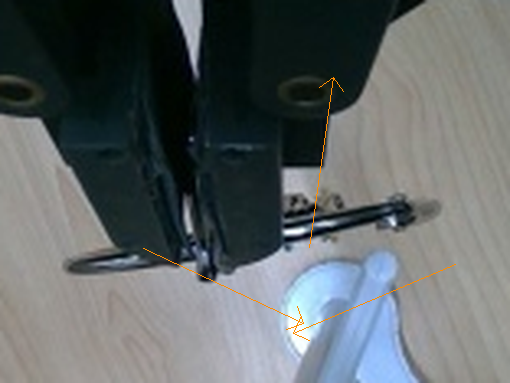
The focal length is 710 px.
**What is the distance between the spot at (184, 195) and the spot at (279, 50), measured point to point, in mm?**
40 mm

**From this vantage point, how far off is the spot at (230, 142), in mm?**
79 mm

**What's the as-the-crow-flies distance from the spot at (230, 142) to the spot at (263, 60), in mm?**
14 mm

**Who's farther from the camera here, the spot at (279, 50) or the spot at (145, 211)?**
the spot at (145, 211)

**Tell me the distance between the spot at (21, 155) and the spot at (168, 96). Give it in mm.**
322 mm

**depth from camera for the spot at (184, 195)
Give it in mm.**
103 mm

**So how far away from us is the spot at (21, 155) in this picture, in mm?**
388 mm

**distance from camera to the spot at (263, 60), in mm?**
68 mm

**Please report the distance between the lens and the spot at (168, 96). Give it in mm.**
88 mm

